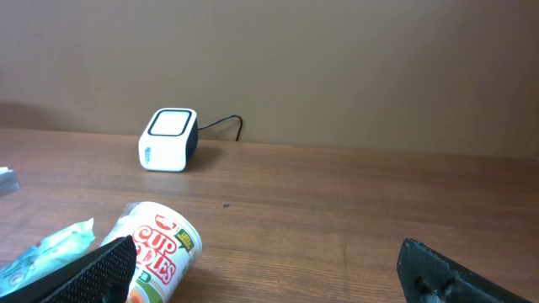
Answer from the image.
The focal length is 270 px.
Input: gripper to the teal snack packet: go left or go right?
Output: Left, as far as I can tell.
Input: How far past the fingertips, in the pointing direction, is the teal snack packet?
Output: Close to 15.0 cm.
